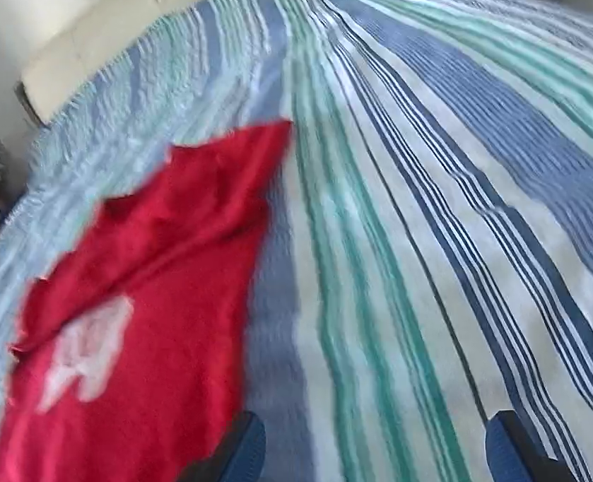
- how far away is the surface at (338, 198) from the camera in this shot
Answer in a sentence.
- The camera is 31.4 centimetres from the surface at (338, 198).
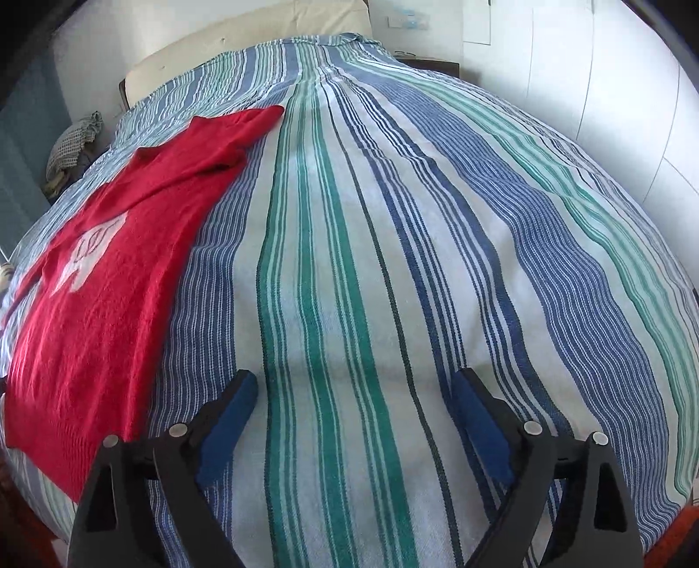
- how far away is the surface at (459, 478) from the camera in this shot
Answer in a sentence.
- The camera is 6.9 centimetres from the surface at (459, 478).
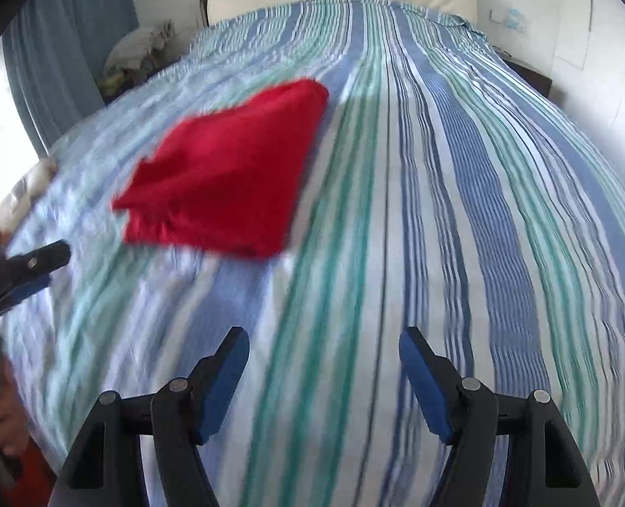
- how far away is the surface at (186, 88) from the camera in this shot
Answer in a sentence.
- The camera is 59.0 centimetres from the surface at (186, 88).
